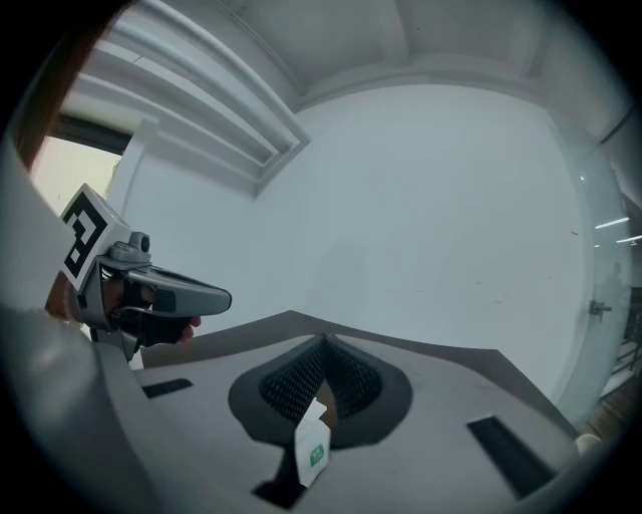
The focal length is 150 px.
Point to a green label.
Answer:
(311, 448)

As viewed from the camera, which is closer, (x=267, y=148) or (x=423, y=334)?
(x=423, y=334)

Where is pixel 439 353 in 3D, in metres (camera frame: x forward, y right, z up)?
(0.512, 0.520, -0.424)

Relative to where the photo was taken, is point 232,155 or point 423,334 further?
point 232,155

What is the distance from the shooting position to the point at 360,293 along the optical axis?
2.659ft

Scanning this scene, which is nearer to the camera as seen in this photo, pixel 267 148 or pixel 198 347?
pixel 198 347

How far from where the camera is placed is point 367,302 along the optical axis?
2.585ft

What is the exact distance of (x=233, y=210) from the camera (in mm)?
1148

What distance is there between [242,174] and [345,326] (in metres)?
1.484

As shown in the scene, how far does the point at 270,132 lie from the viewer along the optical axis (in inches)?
39.04

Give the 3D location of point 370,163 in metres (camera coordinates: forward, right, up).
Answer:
(0.848, 0.300, 0.609)

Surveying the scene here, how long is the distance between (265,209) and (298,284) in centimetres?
72.9

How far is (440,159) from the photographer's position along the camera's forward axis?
2.162ft

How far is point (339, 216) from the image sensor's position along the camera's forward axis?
2.995 ft

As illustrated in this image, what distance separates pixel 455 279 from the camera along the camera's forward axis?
0.603 m

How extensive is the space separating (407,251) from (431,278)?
18.3 cm

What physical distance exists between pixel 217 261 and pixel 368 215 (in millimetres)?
1145

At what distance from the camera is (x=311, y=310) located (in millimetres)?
934
